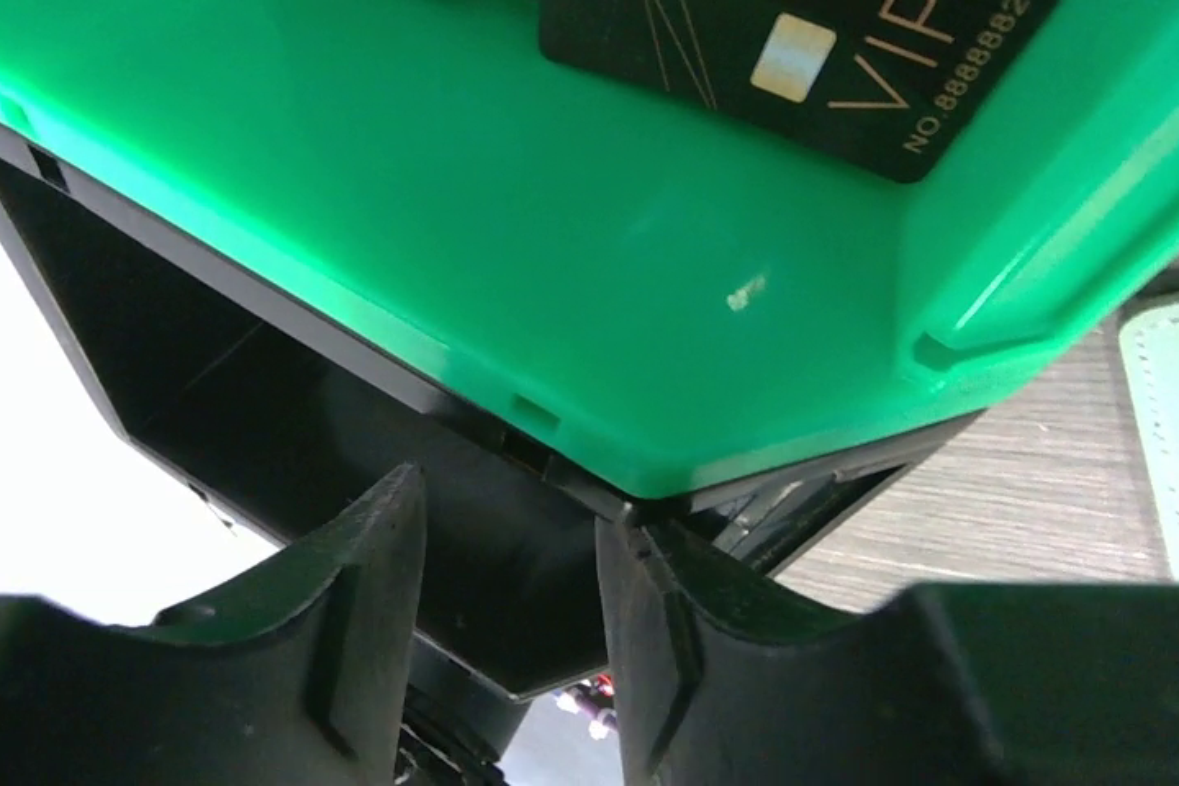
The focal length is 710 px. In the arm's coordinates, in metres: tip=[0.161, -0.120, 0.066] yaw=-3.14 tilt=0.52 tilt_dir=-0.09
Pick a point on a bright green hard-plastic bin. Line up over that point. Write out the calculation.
Bright green hard-plastic bin: pixel (714, 307)
Where the gripper would land: (591, 364)
Error right in the image ≈ 0.032 m
Error up in the image ≈ 0.060 m
Image right, in the arm's axes = (cos(yaw), sin(yaw)) = (cos(-3.14), sin(-3.14)) = (-1.000, -0.002)
Image up, in the arm's axes = (-sin(yaw), cos(yaw)) = (0.002, -1.000)
Move = error right × image right + error up × image up = 0.032 × (-1.000, -0.002) + 0.060 × (0.002, -1.000) = (-0.032, -0.060) m
Goal = tip + move = (0.161, -0.120) + (-0.032, -0.060) = (0.129, -0.180) m
Distance to move = √((-0.032)² + (-0.060)²) = 0.068 m
Lined up before the move (within 0.02 m)? 0.068 ≥ 0.02, so no
